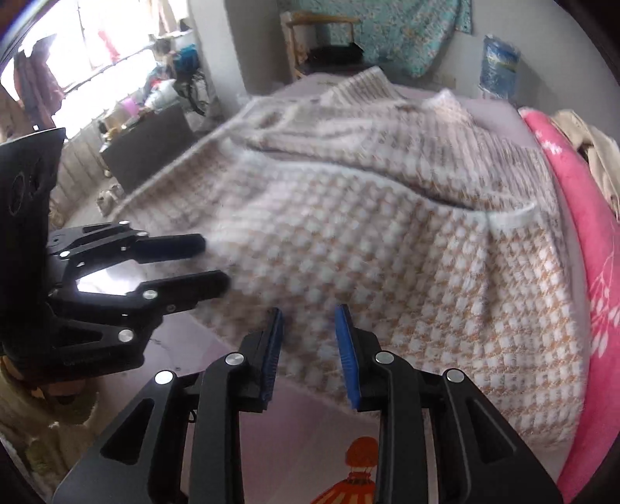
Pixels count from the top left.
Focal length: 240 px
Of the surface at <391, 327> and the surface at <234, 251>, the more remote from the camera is the surface at <234, 251>.
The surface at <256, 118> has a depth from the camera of 0.314 meters.
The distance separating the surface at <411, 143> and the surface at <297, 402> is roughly 0.248 meters.
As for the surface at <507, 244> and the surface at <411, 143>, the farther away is the surface at <411, 143>.
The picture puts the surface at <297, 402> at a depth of 0.130 meters.
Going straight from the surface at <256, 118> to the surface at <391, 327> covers 0.338 meters.
